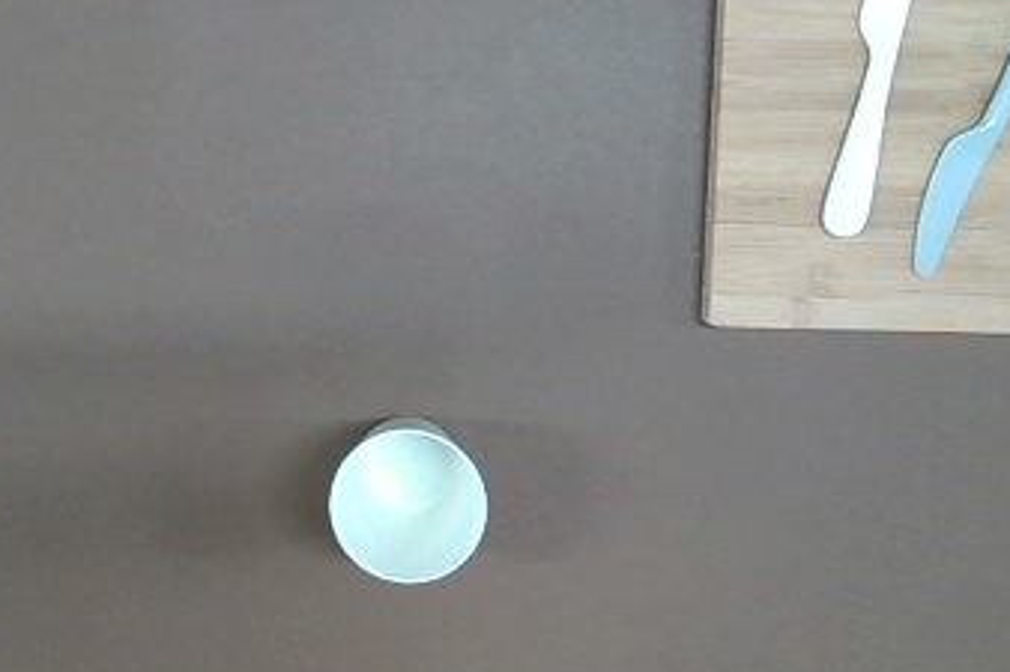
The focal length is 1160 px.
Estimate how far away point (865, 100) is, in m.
0.592
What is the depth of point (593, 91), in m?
0.610
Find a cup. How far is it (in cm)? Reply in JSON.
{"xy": [410, 491], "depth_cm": 61.2}
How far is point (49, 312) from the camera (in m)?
0.637
